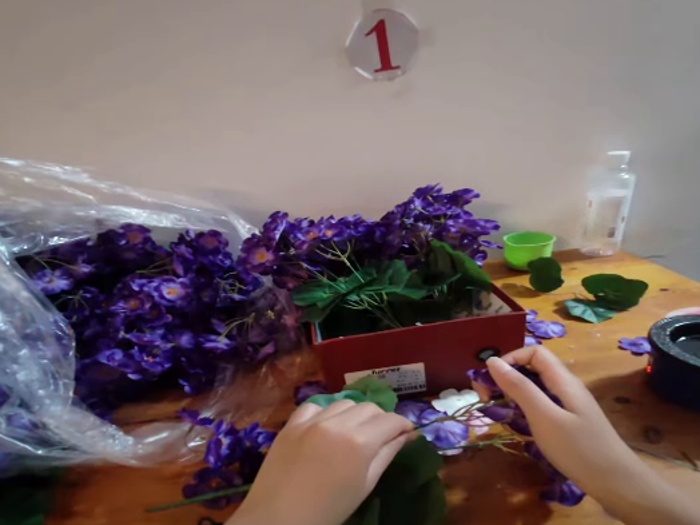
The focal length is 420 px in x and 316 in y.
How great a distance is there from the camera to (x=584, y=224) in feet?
2.424

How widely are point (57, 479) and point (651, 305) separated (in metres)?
0.733

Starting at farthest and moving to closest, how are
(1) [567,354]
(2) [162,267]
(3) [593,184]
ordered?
(3) [593,184]
(2) [162,267]
(1) [567,354]

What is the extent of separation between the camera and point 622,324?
52.4 centimetres

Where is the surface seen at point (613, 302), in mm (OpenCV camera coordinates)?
(363, 73, 572)

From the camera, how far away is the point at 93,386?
410 millimetres

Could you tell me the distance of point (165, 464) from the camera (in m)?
0.371

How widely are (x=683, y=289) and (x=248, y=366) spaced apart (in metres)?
0.618

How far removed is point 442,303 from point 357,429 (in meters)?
0.293

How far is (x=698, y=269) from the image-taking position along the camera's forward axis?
0.854 m

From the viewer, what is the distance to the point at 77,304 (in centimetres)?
54.9

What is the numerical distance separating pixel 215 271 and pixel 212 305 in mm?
72

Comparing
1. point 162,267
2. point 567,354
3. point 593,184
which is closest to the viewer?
point 567,354

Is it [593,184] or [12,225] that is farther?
[593,184]

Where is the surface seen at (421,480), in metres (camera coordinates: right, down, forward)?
(0.049, 0.198, 0.270)

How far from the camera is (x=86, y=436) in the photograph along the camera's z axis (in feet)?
1.106

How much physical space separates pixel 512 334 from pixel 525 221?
45.1 centimetres

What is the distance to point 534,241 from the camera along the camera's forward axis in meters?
0.701

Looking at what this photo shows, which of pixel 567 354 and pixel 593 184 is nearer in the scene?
pixel 567 354

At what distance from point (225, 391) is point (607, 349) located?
1.470 ft

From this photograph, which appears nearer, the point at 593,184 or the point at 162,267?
the point at 162,267

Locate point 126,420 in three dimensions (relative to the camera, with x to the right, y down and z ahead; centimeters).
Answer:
(-25.6, 24.0, 45.9)

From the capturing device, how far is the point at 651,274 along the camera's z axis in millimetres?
665
